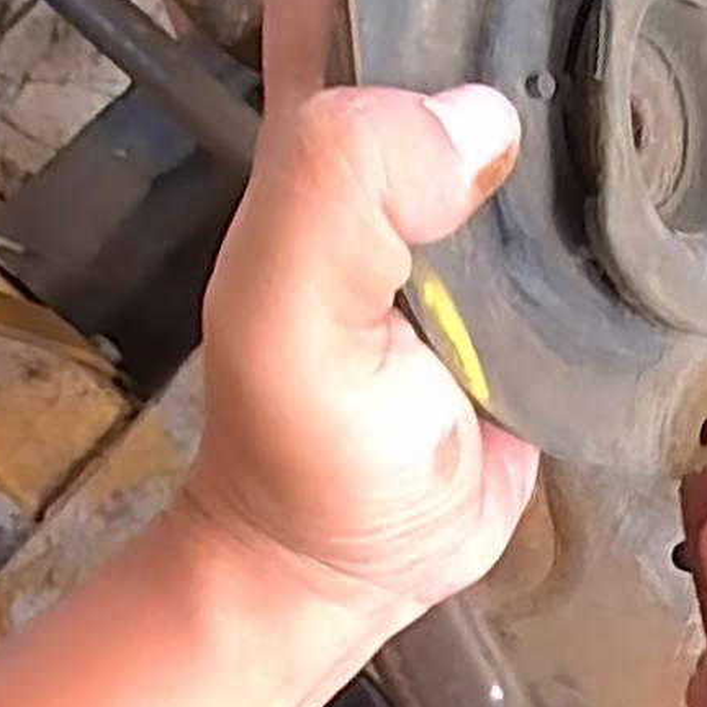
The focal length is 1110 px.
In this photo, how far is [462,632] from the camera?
333mm

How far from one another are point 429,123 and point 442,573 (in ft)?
0.30

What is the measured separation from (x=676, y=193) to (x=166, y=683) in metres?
0.13

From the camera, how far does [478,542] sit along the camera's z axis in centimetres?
21.3

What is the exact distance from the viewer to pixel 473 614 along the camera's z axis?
0.34 m

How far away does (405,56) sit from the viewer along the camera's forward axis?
17.5cm

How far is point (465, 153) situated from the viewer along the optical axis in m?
0.16

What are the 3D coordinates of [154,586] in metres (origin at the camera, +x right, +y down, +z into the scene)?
(-0.033, 0.040, 0.200)

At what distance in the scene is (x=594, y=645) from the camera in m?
0.33

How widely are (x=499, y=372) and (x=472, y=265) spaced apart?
0.02 meters

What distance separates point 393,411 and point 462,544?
0.04 m

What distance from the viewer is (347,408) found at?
17.2 cm

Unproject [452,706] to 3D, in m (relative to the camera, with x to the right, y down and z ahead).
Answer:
(0.030, 0.103, 0.322)

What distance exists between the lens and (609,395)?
8.29 inches

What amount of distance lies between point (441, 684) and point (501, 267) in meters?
0.18

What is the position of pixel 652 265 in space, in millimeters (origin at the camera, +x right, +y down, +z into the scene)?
(52, -15, 186)

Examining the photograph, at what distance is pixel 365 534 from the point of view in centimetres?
18.6
